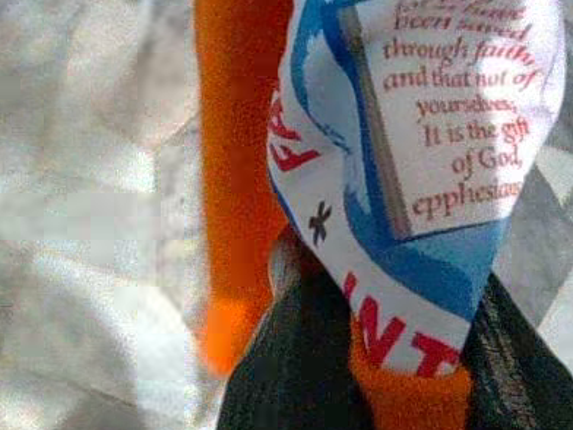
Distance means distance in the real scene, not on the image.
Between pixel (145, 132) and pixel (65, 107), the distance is 0.135 metres.
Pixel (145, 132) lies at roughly 0.936 metres from the camera.
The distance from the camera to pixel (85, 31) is 1.009 metres.
